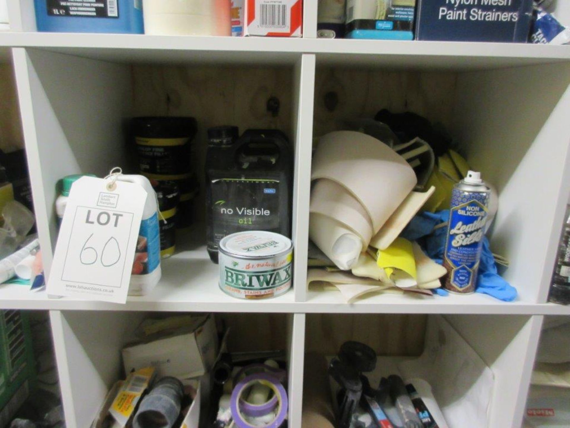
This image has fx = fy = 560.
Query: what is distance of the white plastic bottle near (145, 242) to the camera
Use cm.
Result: About 76.7 cm from the camera.
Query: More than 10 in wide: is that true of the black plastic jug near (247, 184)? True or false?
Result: False.
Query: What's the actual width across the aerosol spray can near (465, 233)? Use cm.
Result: About 4.9 cm.
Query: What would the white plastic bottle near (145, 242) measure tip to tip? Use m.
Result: I'd put the white plastic bottle near (145, 242) at 0.161 m.
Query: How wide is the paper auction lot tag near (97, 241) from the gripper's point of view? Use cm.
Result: Around 10.1 cm across.
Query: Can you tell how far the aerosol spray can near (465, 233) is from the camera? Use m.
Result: It's about 0.772 m away.
